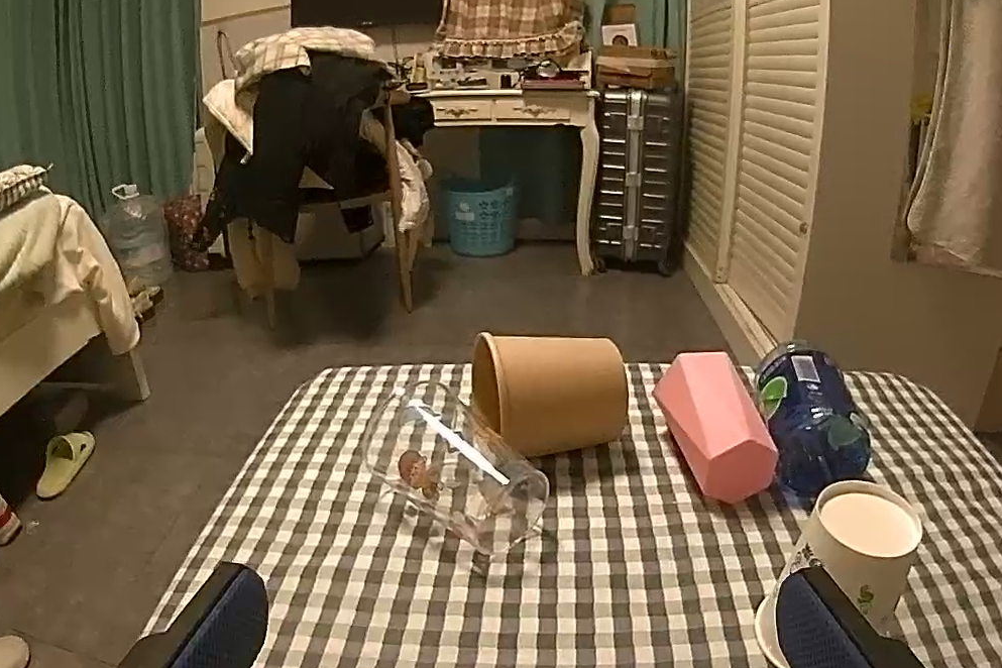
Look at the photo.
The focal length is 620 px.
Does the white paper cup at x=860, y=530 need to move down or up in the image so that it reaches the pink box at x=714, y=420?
Up
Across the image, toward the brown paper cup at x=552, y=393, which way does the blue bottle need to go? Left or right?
Left
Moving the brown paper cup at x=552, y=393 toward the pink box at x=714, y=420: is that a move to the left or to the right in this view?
Right
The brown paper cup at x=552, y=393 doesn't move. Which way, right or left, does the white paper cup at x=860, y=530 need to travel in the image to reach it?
Left
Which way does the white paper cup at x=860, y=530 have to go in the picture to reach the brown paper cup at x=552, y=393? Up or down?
Up
